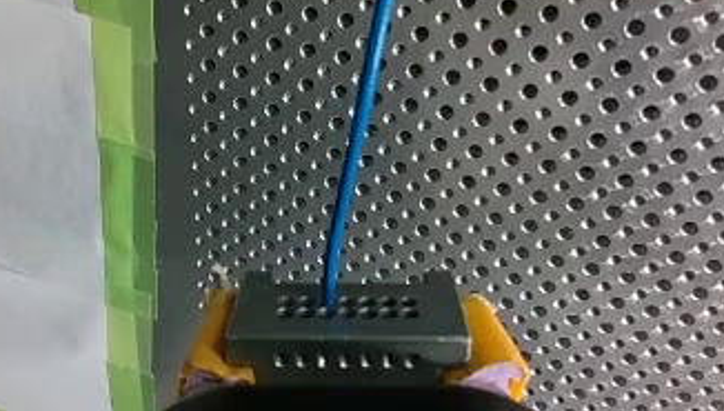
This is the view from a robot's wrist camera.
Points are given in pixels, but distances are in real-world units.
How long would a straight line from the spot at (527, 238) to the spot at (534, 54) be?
approx. 4 in
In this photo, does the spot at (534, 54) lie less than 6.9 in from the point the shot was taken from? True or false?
false
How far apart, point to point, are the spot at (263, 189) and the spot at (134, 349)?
approx. 8 in
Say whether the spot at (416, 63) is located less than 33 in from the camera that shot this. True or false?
true
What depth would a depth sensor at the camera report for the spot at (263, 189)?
approx. 17 in
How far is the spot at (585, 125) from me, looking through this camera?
approx. 14 in
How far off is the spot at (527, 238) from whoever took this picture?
approx. 16 in
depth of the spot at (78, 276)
approx. 20 in
